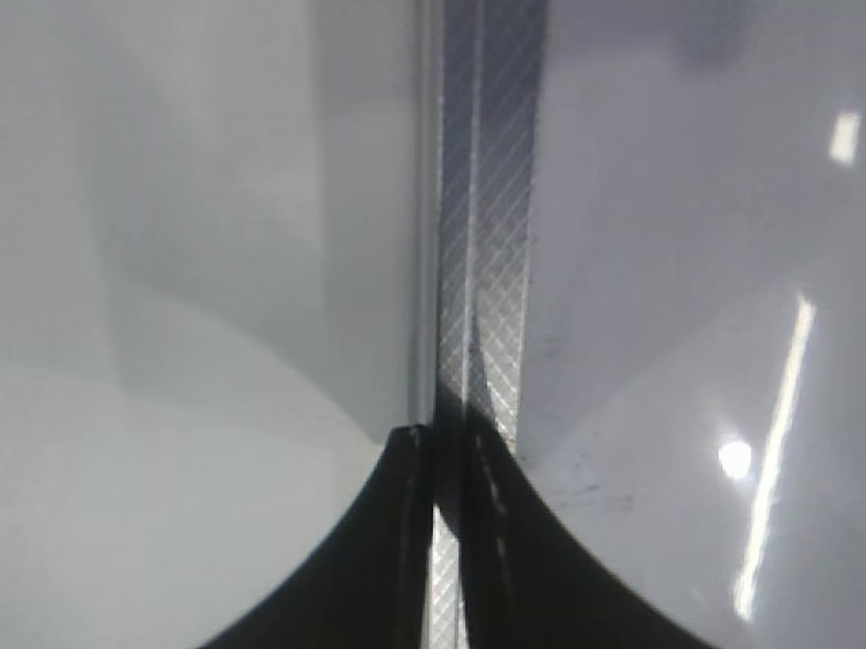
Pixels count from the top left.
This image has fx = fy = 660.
Query: Is the closest approach of the TCP's axis to the frame rail @ (487,244) within 2 centimeters?
Result: no
Query: The frame rail @ (487,244) — how far ahead of the fingertips along the approach axis? I need it in cm.
Result: 0.7
